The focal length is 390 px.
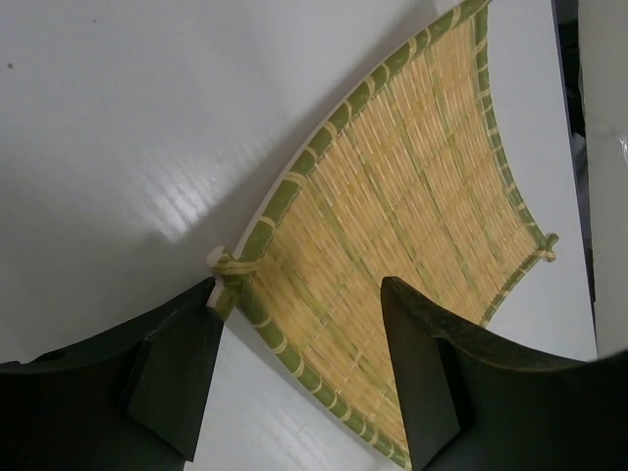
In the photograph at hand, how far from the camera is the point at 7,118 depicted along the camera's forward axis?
102 mm

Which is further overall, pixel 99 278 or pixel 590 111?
pixel 590 111

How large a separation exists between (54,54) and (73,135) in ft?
0.072

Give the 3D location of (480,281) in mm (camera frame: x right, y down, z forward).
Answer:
(116, 28, 271)

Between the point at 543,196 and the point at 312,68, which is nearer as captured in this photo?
the point at 312,68

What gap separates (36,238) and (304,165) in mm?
101

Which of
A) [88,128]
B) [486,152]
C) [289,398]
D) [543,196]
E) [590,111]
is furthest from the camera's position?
[590,111]

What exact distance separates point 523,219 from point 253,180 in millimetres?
225

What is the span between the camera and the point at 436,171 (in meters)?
0.218

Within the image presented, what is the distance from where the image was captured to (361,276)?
0.649ft

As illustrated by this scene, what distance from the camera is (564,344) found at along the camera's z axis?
461mm

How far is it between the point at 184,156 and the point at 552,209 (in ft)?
1.204

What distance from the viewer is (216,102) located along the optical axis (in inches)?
5.41

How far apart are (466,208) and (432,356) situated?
179 millimetres

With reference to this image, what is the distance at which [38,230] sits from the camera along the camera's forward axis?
109 millimetres

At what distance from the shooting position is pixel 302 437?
7.46 inches

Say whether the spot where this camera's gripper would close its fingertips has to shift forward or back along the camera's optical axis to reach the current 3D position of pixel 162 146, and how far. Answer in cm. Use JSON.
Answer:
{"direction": "back", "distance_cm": 2.2}

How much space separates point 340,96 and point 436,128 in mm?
66

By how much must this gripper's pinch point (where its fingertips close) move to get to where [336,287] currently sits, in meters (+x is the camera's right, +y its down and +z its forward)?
(0.015, 0.006, 0.039)

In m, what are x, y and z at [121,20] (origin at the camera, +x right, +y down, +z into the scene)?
(-0.059, -0.067, 0.115)

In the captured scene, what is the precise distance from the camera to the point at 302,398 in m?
0.185

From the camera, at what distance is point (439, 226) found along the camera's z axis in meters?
0.229

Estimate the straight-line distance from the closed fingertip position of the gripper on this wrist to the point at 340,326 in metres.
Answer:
0.052

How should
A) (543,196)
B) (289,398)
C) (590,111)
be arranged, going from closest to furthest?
(289,398)
(543,196)
(590,111)

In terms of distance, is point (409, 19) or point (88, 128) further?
point (409, 19)

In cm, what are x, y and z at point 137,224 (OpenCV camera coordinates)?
(-5.9, -0.6, 12.6)

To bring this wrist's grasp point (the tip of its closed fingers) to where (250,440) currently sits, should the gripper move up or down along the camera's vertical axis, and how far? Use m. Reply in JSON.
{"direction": "down", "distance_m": 0.072}
